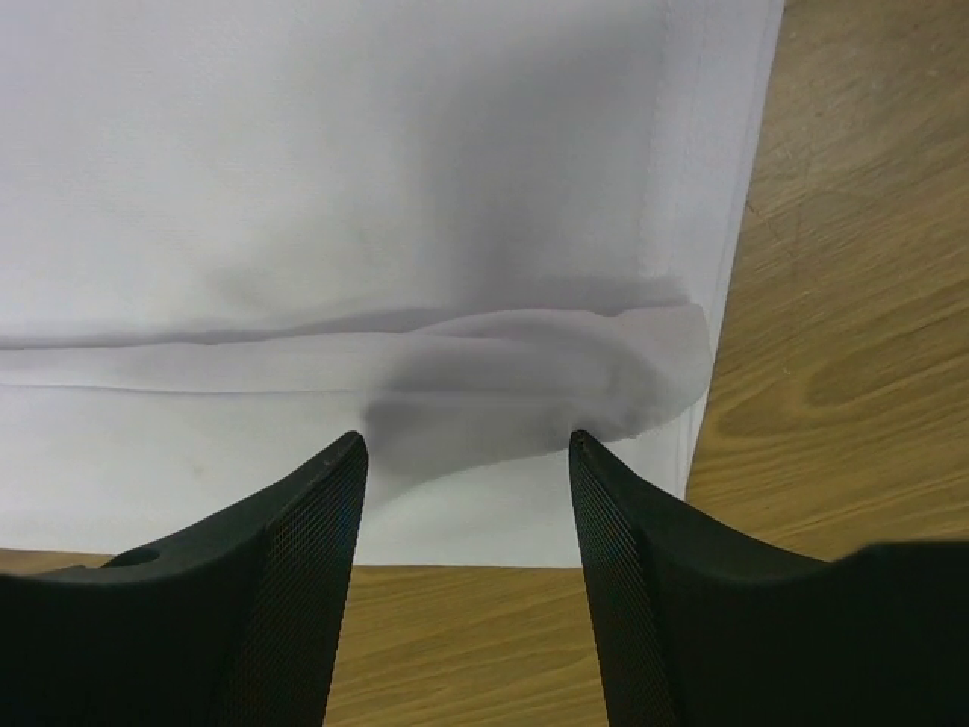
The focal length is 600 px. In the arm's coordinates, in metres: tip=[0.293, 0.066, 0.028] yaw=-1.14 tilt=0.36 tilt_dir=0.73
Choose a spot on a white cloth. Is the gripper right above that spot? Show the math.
White cloth: at (429, 226)
Going straight down, the gripper lands at: (472, 411)
Error right in the picture ≈ -0.008 m
Error up in the picture ≈ 0.051 m
Picture right, in the arm's axes = (cos(yaw), sin(yaw)) = (cos(-1.14), sin(-1.14)) = (0.418, -0.909)
Picture up, in the arm's axes = (-sin(yaw), cos(yaw)) = (0.909, 0.418)
Move = error right * picture right + error up * picture up = -0.008 * (0.418, -0.909) + 0.051 * (0.909, 0.418) = (0.043, 0.029) m
Target = tip + move = (0.293, 0.066) + (0.043, 0.029) = (0.336, 0.095) m
Distance to move = sqrt(0.043^2 + 0.029^2) = 0.052 m
Lined up (within 0.02 m)? 0.052 >= 0.02, so no
